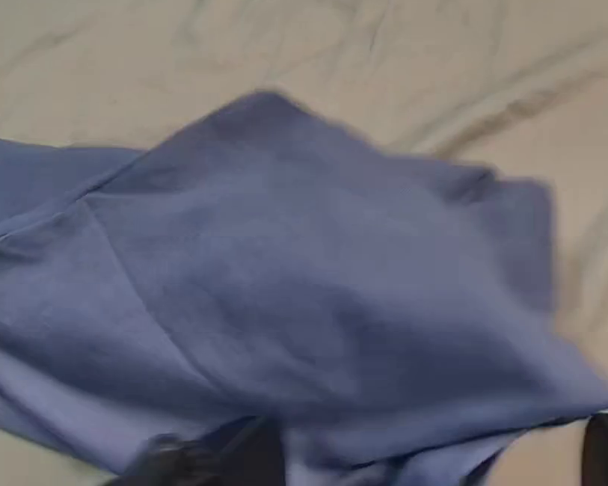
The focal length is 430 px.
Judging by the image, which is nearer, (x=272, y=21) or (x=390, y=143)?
(x=390, y=143)

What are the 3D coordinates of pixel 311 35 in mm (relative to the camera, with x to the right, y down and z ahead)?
(-1, -110, 213)

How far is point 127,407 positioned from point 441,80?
22.5 centimetres

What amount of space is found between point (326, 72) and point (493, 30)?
0.102 metres

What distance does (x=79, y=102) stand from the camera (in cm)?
21.2

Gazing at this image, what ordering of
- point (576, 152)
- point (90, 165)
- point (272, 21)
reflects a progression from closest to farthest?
1. point (576, 152)
2. point (90, 165)
3. point (272, 21)

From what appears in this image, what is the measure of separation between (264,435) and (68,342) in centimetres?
13.1

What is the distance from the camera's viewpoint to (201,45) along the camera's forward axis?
21.8 cm

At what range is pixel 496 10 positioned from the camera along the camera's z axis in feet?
0.697

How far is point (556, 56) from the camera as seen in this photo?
0.195m

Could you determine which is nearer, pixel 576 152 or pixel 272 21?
pixel 576 152

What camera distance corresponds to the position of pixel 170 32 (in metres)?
0.226

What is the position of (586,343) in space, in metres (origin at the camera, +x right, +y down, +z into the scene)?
(0.110, 0.042, 0.139)

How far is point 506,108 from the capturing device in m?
0.184

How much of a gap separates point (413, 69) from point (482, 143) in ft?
0.177

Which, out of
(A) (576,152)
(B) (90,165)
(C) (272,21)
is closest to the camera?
(A) (576,152)

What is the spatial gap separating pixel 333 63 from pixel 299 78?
1.9 centimetres

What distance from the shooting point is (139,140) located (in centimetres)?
19.7

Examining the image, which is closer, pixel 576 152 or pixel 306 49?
pixel 576 152

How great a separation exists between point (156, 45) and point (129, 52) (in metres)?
0.017

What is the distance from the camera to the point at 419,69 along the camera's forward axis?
197 mm

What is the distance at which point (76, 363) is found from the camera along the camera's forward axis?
196mm

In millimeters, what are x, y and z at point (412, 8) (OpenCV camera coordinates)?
(55, -136, 216)
